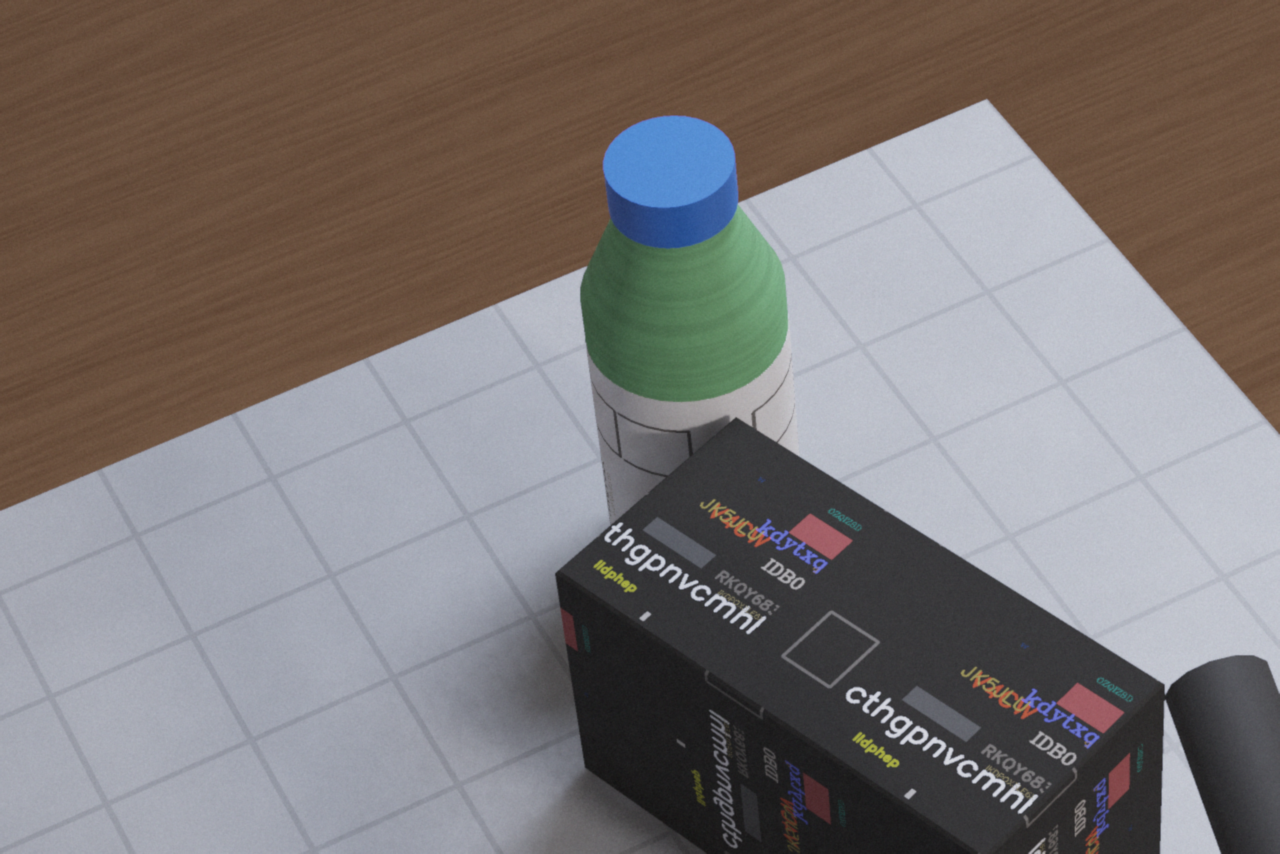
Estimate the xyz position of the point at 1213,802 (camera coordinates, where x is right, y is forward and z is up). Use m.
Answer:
(0.111, 0.743, -0.073)

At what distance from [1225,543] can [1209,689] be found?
8.48 inches

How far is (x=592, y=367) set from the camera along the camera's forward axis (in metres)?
0.913

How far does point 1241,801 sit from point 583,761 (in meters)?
0.233

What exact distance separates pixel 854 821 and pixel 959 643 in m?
0.046

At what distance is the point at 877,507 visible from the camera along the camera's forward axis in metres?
0.880

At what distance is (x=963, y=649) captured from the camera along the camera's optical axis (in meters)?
0.850

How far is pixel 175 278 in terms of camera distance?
2005 millimetres

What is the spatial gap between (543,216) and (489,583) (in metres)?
1.052

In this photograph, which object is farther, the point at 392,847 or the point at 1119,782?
the point at 392,847

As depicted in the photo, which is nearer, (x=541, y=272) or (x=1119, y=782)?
(x=1119, y=782)

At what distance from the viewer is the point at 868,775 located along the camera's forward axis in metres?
0.829

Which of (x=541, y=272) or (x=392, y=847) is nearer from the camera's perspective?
(x=392, y=847)

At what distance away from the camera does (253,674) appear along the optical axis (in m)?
0.959

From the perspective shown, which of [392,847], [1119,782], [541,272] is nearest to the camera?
[1119,782]

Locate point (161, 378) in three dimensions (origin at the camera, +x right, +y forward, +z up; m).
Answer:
(-0.244, 1.957, 0.025)

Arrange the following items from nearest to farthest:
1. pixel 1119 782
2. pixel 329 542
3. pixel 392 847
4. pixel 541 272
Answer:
1. pixel 1119 782
2. pixel 392 847
3. pixel 329 542
4. pixel 541 272

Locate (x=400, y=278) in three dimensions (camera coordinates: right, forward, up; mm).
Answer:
(-124, 1991, 77)

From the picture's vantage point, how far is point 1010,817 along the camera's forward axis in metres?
0.818

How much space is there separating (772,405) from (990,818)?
0.450 feet

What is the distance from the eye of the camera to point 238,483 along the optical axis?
100.2 cm

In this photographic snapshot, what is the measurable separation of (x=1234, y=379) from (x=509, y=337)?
3.037 ft

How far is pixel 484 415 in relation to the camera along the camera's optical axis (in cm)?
101.1
